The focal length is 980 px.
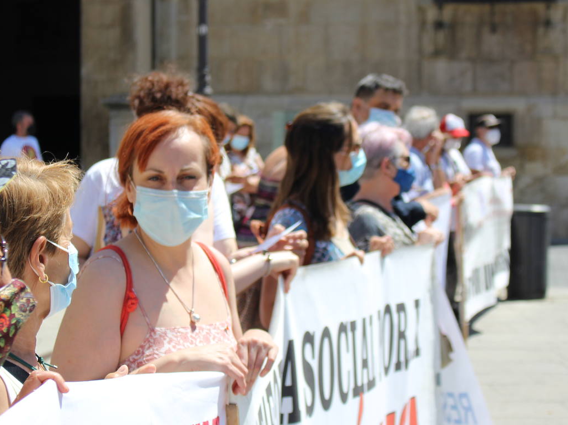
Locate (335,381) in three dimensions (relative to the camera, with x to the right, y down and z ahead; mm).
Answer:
(187, 616, 3568)

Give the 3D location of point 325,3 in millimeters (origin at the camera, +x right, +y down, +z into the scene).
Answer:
(640, -3266, 15253)

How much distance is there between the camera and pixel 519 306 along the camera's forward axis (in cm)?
975

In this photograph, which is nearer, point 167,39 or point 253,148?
point 253,148

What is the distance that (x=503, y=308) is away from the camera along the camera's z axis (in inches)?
382

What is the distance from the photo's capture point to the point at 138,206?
9.73 feet

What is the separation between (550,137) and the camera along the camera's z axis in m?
15.4

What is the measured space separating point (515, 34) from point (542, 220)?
6.00m

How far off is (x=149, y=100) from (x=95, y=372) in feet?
6.00

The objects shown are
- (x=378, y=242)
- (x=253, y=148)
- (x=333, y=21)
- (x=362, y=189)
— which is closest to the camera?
(x=378, y=242)

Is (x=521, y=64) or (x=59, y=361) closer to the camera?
(x=59, y=361)

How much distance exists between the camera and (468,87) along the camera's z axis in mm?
15378

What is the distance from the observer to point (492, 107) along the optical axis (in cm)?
1532

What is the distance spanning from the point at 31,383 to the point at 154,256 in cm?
97

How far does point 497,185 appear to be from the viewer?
972 cm

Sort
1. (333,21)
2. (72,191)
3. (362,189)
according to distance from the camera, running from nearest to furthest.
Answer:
(72,191) < (362,189) < (333,21)

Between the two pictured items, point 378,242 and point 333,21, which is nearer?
point 378,242

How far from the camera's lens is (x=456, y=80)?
1537 centimetres

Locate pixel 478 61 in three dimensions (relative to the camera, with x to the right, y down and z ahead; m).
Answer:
(3.04, -2.36, 15.34)

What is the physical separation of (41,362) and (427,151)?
5.87 metres

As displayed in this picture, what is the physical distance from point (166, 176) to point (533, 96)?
13168 millimetres

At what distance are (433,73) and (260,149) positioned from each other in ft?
9.75

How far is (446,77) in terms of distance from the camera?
605 inches
